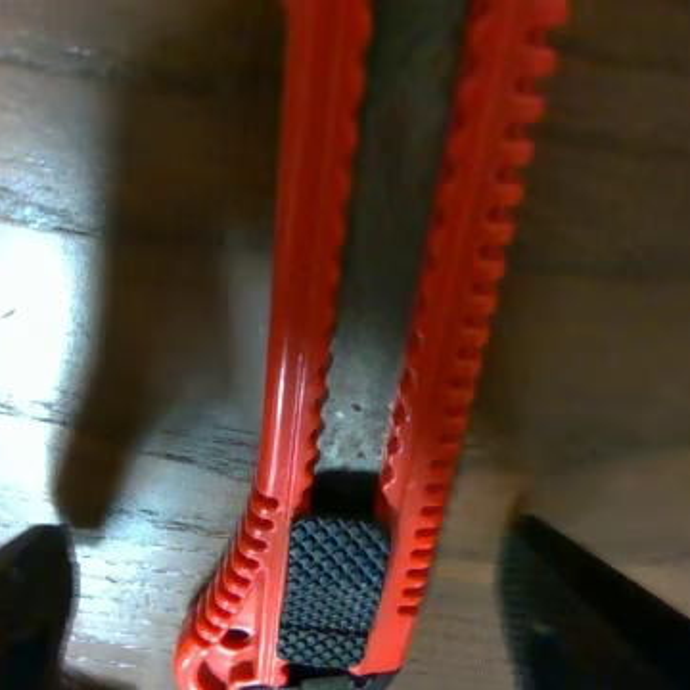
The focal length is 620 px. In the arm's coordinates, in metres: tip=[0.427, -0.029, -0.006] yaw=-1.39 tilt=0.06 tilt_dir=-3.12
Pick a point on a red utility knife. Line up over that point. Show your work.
Red utility knife: pixel (303, 614)
Where the gripper would land: (282, 570)
Error right in the picture ≈ 0.004 m
Error up in the picture ≈ -0.003 m
Picture right, in the arm's axes = (cos(yaw), sin(yaw)) = (cos(-1.39), sin(-1.39)) = (0.180, -0.984)
Picture up, in the arm's axes = (-sin(yaw), cos(yaw)) = (0.984, 0.180)
Move = error right * picture right + error up * picture up = 0.004 * (0.180, -0.984) + (-0.003) * (0.984, 0.180) = (-0.002, -0.004) m
New position = tip + move = (0.427, -0.029) + (-0.002, -0.004) = (0.425, -0.033) m
Length of the move = sqrt((-0.002)^2 + (-0.004)^2) = 0.004 m
Lined up already (within 0.02 m)? 0.004 < 0.02, so yes
